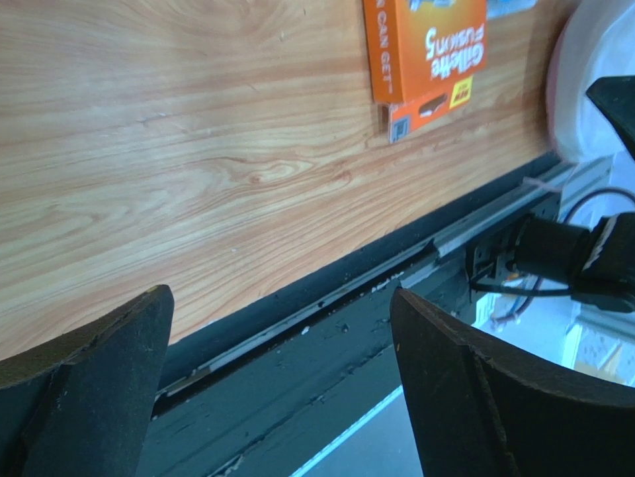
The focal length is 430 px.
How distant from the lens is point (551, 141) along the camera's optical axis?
0.458m

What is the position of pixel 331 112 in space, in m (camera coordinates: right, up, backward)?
(0.008, 0.077, -0.265)

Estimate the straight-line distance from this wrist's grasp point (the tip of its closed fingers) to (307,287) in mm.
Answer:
153

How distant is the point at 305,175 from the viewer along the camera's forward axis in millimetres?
263

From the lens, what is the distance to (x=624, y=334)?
72.5 cm

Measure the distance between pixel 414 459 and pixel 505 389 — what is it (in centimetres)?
45.5

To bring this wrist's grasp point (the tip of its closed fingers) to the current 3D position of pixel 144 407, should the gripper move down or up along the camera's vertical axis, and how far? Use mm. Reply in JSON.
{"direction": "down", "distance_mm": 26}

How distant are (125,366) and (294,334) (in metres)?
0.199

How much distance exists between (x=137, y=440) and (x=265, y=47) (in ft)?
0.624

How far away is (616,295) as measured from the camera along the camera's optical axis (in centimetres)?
39.2

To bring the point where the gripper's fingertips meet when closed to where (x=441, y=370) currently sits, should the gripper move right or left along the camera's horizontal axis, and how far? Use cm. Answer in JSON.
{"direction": "right", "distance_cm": 4.2}

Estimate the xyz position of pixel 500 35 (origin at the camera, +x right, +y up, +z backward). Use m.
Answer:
(0.153, 0.170, -0.372)

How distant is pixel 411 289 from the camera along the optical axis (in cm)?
37.7

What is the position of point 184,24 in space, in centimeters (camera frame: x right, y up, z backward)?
(-6.0, 9.6, -18.9)

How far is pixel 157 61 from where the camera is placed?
18.5 centimetres

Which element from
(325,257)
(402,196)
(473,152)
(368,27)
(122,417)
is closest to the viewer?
(122,417)

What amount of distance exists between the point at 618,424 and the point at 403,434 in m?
0.426

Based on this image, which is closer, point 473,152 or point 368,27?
point 368,27

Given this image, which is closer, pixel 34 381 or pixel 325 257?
pixel 34 381

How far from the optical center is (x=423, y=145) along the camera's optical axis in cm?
33.8

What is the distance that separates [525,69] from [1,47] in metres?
0.422

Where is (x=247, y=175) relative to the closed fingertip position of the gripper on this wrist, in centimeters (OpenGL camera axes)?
(-2.6, 5.5, -8.6)

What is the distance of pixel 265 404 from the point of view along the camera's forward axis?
287 mm

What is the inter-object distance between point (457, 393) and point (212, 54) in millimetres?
181

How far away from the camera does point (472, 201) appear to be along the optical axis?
42.8cm

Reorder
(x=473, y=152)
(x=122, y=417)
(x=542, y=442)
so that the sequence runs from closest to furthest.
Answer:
(x=542, y=442)
(x=122, y=417)
(x=473, y=152)

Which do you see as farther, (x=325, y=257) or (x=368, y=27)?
(x=325, y=257)
